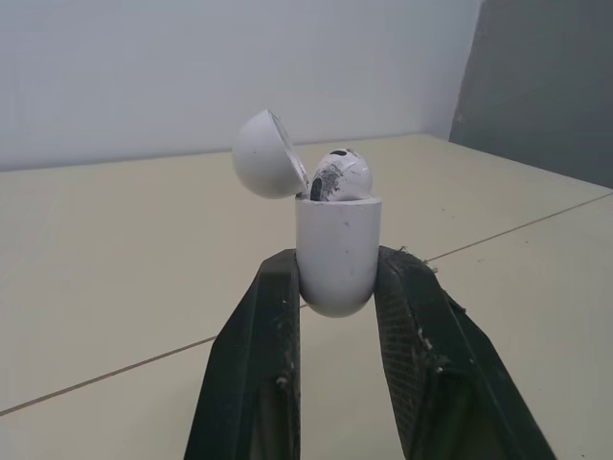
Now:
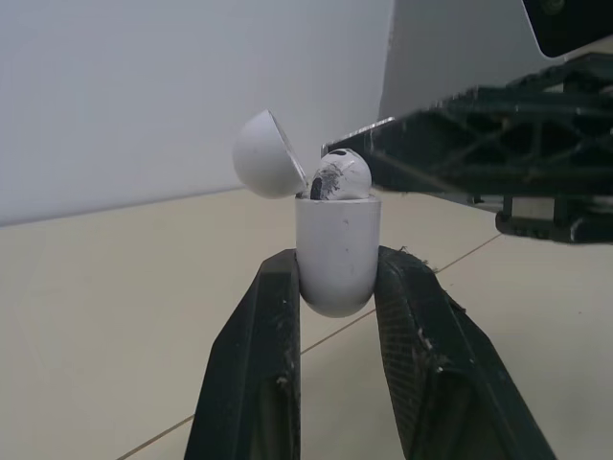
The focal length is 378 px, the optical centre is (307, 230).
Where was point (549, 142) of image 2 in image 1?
moved
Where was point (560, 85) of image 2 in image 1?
out of view
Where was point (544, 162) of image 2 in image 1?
moved
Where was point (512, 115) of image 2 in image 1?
moved
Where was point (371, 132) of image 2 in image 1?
moved
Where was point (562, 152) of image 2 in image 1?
moved
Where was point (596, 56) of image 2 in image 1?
out of view
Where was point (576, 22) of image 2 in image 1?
out of view
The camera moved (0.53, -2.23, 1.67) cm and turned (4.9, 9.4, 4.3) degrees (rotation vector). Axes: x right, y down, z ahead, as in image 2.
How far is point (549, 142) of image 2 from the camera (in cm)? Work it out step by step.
In image 1: it moved, so can't triangulate
Depth ≈ 8.0 cm
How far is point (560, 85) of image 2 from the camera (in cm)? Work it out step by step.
In image 1: out of view, so can't triangulate
Depth ≈ 10.1 cm
